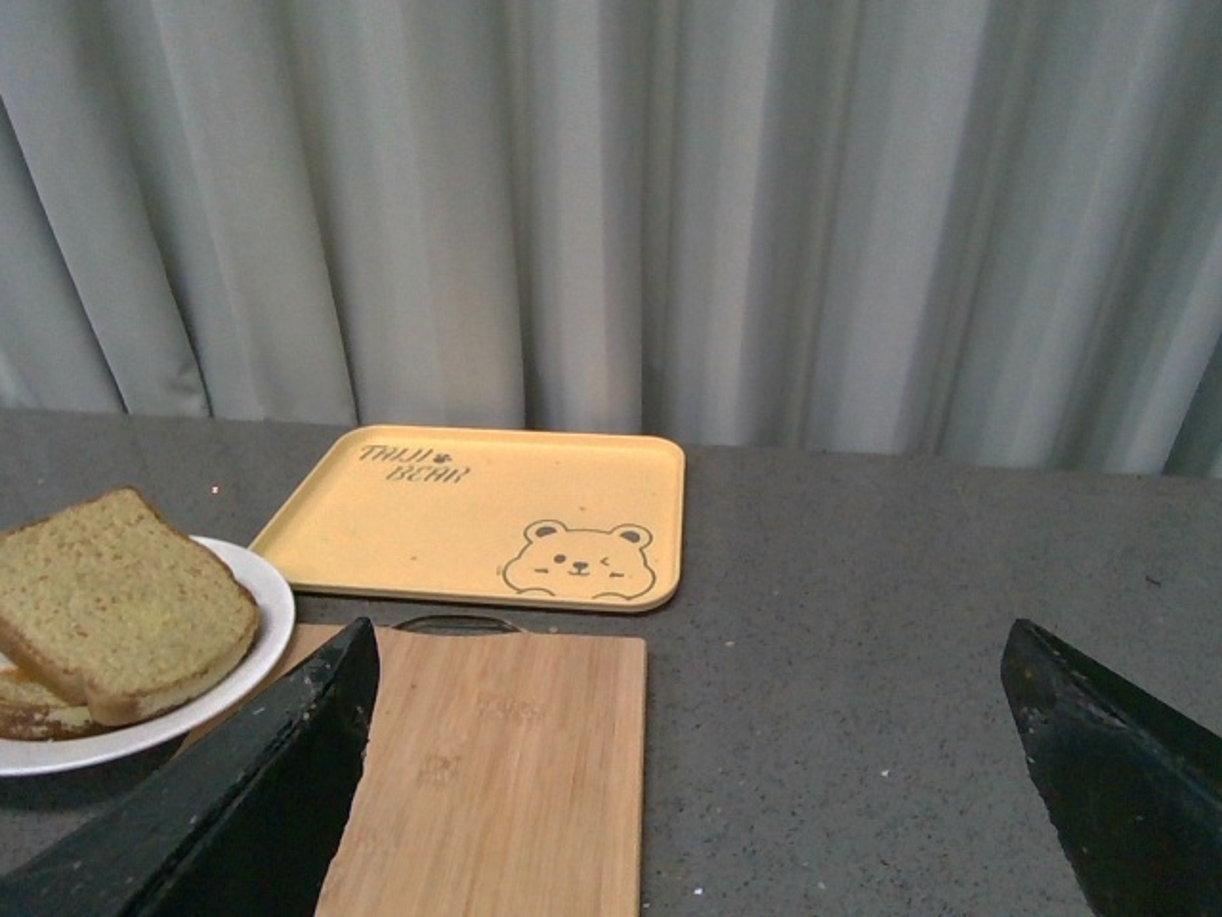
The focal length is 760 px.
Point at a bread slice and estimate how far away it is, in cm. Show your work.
Location: (125, 616)
Endpoints: (48, 686), (176, 529)
Size in pixels = √((176 − 48)² + (686 − 529)²) = 203 px
Physical size ≈ 11.0 cm
Depth = focal length × physical size / size in pixels = 760 × 11.0 / 203 = 41.2 cm
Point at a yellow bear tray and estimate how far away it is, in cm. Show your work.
Location: (440, 514)
Endpoints: (281, 507), (680, 526)
Size in pixels = √((680 − 281)² + (526 − 507)²) = 399 px
Physical size ≈ 31.5 cm
Depth = focal length × physical size / size in pixels = 760 × 31.5 / 399 = 60.0 cm
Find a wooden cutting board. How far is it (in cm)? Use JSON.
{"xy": [499, 793], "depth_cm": 36.7}
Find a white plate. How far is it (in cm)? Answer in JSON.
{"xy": [23, 759], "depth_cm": 36.5}
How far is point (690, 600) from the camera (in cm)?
51.4
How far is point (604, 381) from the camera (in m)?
0.679
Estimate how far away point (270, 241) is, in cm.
63.1
